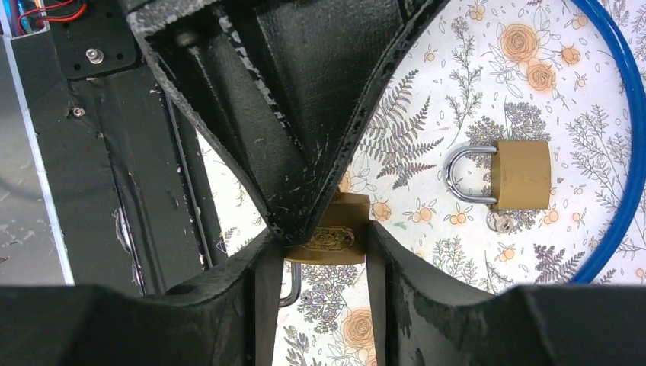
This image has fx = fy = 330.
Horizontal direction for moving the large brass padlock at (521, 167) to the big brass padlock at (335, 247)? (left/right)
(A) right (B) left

B

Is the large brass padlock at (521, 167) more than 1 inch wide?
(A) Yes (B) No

A

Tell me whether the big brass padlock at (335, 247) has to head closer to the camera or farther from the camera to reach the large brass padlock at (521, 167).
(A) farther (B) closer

A

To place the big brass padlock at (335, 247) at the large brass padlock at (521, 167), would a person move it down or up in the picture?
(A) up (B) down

A

